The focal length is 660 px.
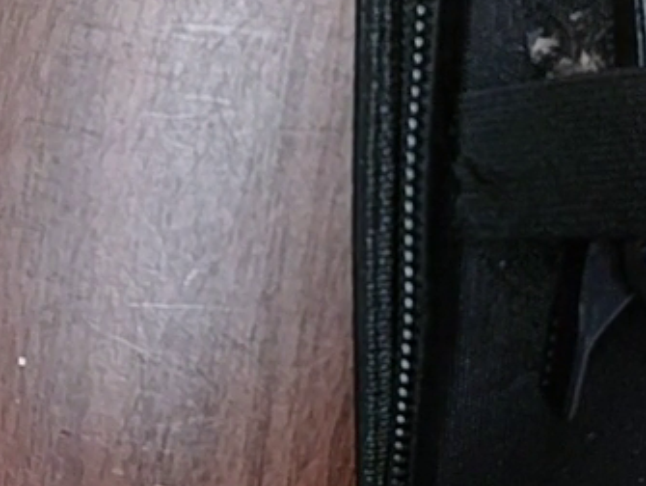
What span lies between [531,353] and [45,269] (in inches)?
2.78

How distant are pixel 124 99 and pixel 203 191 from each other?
1.7 centimetres

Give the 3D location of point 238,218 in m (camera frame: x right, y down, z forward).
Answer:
(-0.011, -0.003, 0.088)

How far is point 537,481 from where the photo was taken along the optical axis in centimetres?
8.7

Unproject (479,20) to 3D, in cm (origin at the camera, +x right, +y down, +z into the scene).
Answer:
(1.9, -2.7, 7.5)

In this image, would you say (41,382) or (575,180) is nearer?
(575,180)

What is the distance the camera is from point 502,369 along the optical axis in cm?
8.4

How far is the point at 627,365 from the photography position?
0.082m

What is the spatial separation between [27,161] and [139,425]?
4.2 centimetres

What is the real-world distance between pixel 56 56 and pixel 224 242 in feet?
0.120

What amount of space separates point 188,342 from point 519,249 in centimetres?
4.7

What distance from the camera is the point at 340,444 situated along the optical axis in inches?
3.60

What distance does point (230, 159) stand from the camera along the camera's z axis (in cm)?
8.6

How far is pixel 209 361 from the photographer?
0.091 m

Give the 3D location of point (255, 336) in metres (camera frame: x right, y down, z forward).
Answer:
(-0.009, 0.013, 0.090)

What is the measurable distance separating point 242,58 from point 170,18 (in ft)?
0.039

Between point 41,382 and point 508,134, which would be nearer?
point 508,134

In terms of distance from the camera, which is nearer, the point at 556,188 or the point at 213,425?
the point at 556,188

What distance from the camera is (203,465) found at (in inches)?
3.70

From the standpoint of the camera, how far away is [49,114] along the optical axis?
0.088 meters

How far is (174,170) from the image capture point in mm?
88
